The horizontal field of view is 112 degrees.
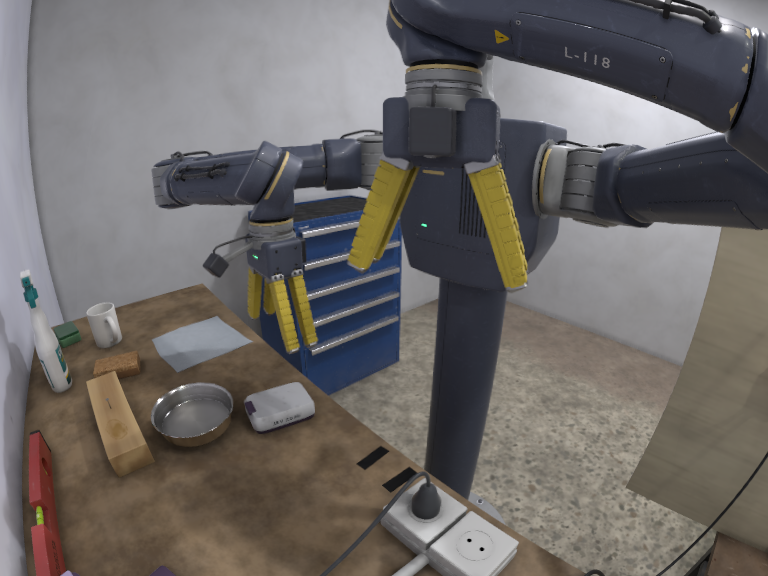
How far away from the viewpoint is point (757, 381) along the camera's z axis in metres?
0.460

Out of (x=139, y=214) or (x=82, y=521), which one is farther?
(x=139, y=214)

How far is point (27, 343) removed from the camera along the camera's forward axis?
2.382ft

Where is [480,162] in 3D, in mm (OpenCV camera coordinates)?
(73, -95, 280)

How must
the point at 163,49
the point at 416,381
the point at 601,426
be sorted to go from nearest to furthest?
the point at 163,49, the point at 601,426, the point at 416,381

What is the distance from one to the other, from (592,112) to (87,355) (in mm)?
2985

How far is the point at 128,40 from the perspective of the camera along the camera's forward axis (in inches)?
49.15

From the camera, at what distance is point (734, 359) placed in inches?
19.46

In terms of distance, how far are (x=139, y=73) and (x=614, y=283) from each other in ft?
10.287

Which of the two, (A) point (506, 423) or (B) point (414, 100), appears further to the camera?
(A) point (506, 423)

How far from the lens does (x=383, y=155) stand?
0.304m

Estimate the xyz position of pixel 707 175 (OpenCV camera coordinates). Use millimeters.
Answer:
(293, -102, 259)

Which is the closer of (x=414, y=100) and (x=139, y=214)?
(x=414, y=100)

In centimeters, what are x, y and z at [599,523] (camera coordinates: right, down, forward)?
(86.8, 94.8, 121.0)

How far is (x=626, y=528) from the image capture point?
115.7 cm

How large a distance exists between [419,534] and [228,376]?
518 millimetres

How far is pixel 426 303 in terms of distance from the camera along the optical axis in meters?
3.214

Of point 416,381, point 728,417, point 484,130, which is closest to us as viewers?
point 484,130

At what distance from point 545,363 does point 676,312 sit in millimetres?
1029

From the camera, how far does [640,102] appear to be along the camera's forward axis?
197.9cm

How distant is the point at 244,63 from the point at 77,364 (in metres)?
1.621

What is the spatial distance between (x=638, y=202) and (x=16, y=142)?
67.39 inches

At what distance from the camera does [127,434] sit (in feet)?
1.648
